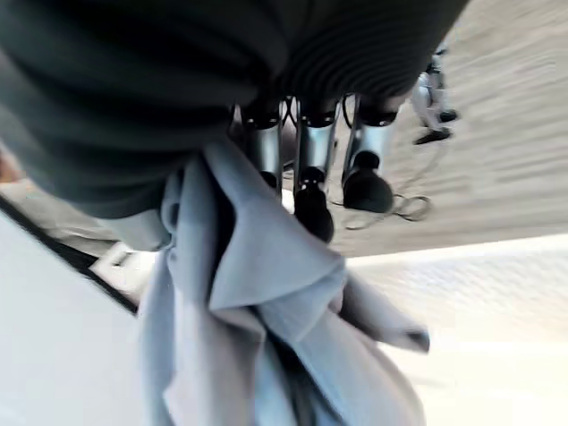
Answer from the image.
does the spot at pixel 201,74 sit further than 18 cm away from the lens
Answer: Nope
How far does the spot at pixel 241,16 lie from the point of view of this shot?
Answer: 11.6 cm
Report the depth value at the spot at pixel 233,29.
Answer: 11.8 cm
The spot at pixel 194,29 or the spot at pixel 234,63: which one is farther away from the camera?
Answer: The spot at pixel 234,63
